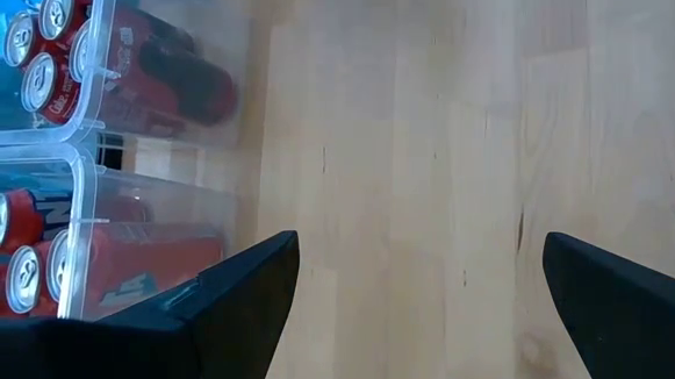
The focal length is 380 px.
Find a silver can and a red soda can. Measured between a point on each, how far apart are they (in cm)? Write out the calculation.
Silver can: at (24, 284), depth ≈ 30.2 cm
Red soda can: at (50, 88), depth ≈ 32.1 cm
Gap across the image ≈ 16.3 cm
Depth gap = 32.1 - 30.2 = 1.9 cm
Distance = √(gap across the image² + depth gap²) = √(16.3² + 1.9²) = 16.4 cm
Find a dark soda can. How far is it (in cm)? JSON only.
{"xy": [35, 208], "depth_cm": 34.0}
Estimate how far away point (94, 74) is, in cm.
24.7
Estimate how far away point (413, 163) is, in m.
0.297
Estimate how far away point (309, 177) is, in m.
0.340
